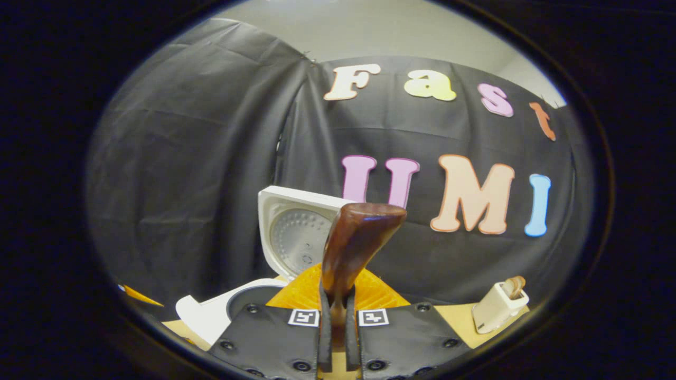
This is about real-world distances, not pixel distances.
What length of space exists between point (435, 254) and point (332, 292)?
0.473 m

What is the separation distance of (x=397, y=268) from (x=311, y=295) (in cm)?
44.0

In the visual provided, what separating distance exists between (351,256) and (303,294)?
0.046m

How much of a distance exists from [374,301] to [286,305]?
1.95 inches

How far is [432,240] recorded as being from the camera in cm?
41.8

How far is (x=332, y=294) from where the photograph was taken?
82 mm

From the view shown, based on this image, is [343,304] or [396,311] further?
[343,304]

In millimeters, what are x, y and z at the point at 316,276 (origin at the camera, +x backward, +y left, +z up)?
(-101, 15, -63)

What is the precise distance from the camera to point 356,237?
2.57 inches

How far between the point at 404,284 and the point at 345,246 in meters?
0.519

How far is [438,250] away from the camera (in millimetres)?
418

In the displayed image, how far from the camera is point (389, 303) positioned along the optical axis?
0.073m

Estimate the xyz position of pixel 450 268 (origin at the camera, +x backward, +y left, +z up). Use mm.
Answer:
(-413, -366, -275)

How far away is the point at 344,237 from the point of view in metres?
0.066

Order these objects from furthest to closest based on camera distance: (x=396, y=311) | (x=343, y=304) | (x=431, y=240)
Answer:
(x=431, y=240)
(x=343, y=304)
(x=396, y=311)

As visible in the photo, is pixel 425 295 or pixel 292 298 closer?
pixel 292 298

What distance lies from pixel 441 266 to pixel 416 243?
150 mm

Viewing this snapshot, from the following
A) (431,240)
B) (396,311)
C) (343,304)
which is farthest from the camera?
(431,240)

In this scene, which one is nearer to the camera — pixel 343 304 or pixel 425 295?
pixel 343 304

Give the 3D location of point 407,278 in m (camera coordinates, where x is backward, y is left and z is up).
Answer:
(-0.434, -0.213, -0.297)

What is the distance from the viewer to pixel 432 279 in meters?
0.425

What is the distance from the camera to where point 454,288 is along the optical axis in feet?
1.340

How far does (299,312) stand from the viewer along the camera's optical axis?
63mm
